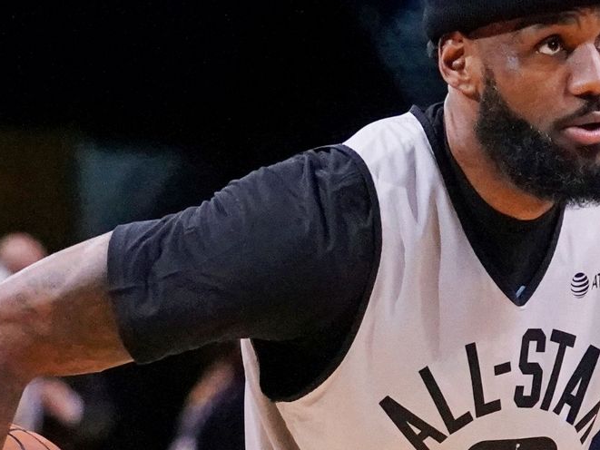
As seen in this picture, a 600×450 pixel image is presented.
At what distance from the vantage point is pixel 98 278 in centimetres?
454

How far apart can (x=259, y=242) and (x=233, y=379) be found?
27.4 ft

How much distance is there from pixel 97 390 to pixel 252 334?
10.5 metres

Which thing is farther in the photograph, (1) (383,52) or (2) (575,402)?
(1) (383,52)

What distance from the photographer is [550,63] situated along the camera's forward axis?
481cm

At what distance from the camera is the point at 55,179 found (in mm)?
16930

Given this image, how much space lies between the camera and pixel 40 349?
4.59 m

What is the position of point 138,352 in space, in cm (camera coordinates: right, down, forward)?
(-22, 18, 454)

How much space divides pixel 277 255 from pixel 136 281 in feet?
0.65

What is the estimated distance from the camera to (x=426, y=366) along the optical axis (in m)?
4.86

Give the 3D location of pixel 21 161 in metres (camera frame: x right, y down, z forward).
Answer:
(-1.44, -0.33, 16.94)

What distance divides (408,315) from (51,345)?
1.84ft

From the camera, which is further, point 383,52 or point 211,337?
point 383,52

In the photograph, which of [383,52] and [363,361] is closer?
[363,361]

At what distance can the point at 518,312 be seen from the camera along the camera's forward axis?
4.94 meters

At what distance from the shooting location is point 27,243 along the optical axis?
13275mm

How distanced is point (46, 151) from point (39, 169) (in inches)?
4.0

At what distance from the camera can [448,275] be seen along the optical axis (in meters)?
4.87

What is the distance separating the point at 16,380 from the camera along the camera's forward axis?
15.2 ft

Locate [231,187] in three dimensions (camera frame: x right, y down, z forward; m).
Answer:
(-0.10, -0.05, 4.72)

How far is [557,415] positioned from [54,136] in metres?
12.0
